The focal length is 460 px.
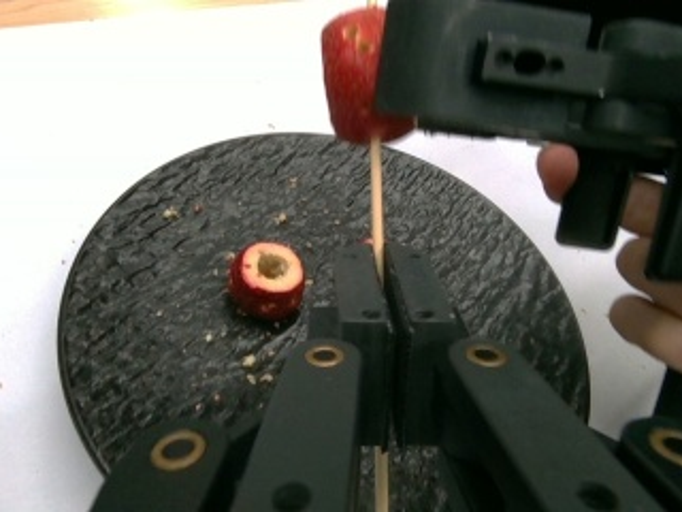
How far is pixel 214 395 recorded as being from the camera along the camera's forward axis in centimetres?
16.1

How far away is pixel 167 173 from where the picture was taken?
214mm

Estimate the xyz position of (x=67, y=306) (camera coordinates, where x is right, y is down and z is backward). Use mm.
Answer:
(-96, 18, -159)

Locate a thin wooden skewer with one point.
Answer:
(374, 203)

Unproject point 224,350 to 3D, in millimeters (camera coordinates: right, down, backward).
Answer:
(-44, 36, -174)

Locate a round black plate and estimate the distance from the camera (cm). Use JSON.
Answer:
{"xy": [156, 321], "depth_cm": 17.3}

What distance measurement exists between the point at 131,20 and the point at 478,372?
1.263ft

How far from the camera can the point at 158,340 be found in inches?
6.60

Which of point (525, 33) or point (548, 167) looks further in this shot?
point (548, 167)

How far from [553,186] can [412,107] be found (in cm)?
7.7

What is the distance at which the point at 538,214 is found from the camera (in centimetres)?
28.9

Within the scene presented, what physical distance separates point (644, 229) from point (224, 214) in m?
0.166

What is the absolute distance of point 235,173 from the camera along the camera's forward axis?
23.0cm

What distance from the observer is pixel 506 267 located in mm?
225

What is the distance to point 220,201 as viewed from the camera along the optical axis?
0.220m

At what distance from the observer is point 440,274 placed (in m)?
0.224

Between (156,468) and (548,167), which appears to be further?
(548,167)

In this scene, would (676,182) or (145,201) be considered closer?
(676,182)

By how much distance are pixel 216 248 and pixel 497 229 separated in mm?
140
